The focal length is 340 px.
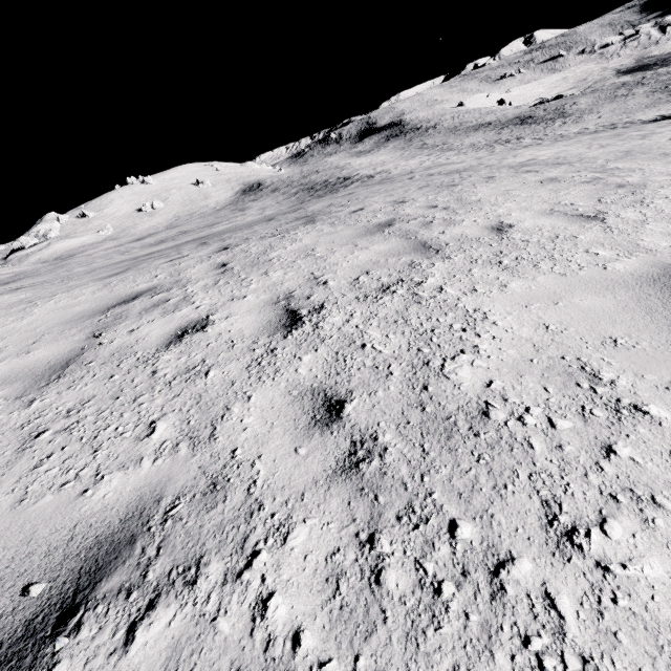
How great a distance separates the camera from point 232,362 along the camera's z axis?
2.65m

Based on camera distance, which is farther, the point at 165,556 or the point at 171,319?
the point at 171,319

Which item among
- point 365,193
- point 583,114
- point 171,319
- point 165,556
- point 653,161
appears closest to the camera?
point 165,556

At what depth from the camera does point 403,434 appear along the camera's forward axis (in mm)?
1714

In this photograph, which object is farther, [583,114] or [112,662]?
[583,114]

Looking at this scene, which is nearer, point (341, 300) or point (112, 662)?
point (112, 662)

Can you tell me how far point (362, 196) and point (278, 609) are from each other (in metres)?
12.5

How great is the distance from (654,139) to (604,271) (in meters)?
14.9

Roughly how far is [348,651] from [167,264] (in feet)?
21.3

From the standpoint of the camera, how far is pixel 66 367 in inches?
122

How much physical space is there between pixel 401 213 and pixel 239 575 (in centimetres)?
646

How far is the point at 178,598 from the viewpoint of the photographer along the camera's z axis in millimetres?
1232

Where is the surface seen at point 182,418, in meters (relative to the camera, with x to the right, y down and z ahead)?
(-0.97, 0.53, 2.14)

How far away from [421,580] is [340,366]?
1.37 m

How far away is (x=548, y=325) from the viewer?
235 cm

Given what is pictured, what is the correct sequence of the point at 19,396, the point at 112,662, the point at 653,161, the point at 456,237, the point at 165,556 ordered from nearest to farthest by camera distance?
1. the point at 112,662
2. the point at 165,556
3. the point at 19,396
4. the point at 456,237
5. the point at 653,161

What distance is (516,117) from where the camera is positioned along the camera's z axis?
70438mm

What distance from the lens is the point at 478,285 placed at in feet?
10.2

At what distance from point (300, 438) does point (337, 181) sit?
58.0 metres

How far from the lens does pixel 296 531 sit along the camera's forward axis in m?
1.37

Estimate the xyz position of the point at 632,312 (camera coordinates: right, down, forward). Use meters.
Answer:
(2.07, -0.16, 2.33)

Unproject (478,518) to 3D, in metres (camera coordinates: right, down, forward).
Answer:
(0.55, 0.71, 1.29)

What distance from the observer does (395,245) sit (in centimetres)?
468
